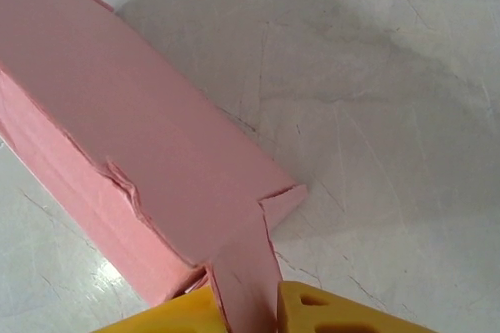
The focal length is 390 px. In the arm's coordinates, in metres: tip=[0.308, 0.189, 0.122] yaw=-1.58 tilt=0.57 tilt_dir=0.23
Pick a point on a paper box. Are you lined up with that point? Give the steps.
Paper box: pixel (103, 125)
Where the gripper would land: (254, 304)
Gap right in the picture ≈ -0.036 m
Gap up in the picture ≈ 0.044 m
Picture right, in the arm's axes = (cos(yaw), sin(yaw)) = (cos(-1.58), sin(-1.58)) = (-0.009, -1.000)
Picture up, in the arm's axes = (-sin(yaw), cos(yaw)) = (1.000, -0.009)
Move = gap right · picture right + gap up · picture up = -0.036 · (-0.009, -1.000) + 0.044 · (1.000, -0.009) = (0.044, 0.036) m
Target = tip + move = (0.308, 0.189) + (0.044, 0.036) = (0.352, 0.225) m
Distance to move = √(0.044² + 0.036²) = 0.057 m
Lined up (within 0.02 m)? 0.057 ≥ 0.02, so no
